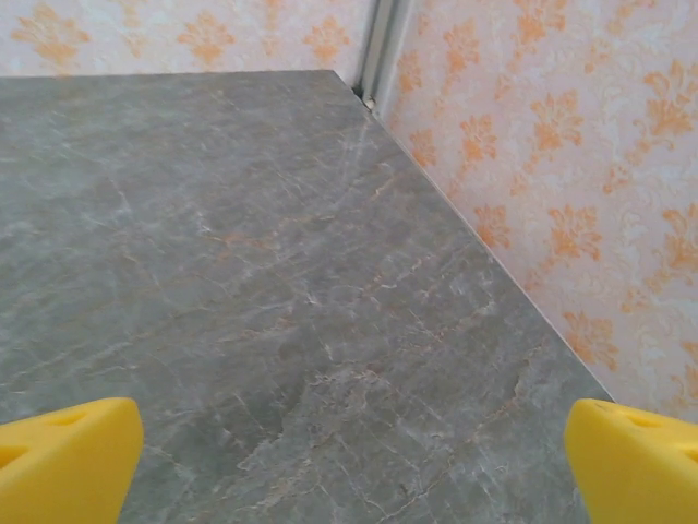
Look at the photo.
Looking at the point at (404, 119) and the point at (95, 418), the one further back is the point at (404, 119).
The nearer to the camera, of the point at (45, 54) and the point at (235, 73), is the point at (45, 54).
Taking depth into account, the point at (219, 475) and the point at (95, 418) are 0.16 m apart.
